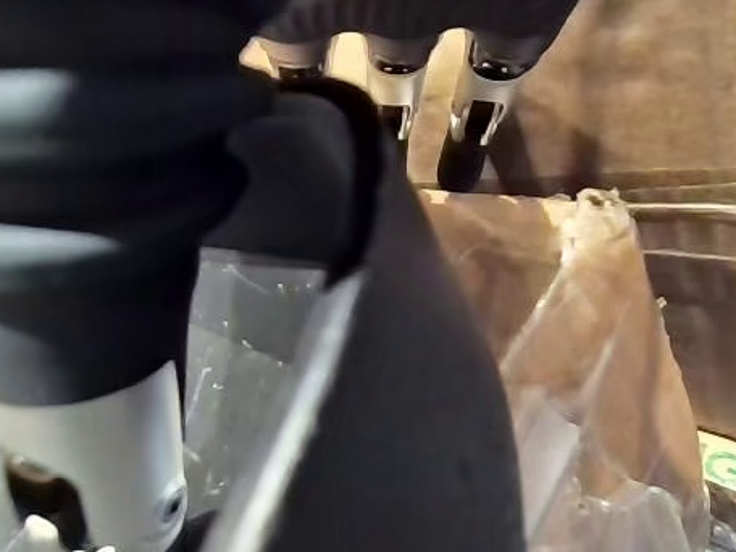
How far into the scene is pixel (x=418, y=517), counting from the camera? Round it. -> 3 inches
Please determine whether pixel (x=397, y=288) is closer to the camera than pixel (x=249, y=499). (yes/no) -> no
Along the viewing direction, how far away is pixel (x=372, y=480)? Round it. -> 3 inches
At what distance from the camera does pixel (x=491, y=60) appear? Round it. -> 5 inches
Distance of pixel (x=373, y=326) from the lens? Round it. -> 3 inches
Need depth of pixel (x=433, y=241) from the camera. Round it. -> 4 inches
